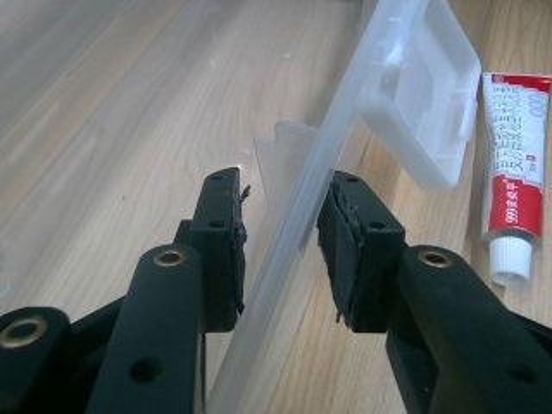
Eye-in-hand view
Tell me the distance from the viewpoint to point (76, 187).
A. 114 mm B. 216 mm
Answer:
B
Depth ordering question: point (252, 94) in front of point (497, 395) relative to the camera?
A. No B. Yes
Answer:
A
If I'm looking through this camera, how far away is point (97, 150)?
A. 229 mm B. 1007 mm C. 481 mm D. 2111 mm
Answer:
A
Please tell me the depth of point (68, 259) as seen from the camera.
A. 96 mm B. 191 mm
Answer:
B
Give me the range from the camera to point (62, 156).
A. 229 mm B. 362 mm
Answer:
A
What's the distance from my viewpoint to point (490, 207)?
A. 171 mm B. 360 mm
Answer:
A
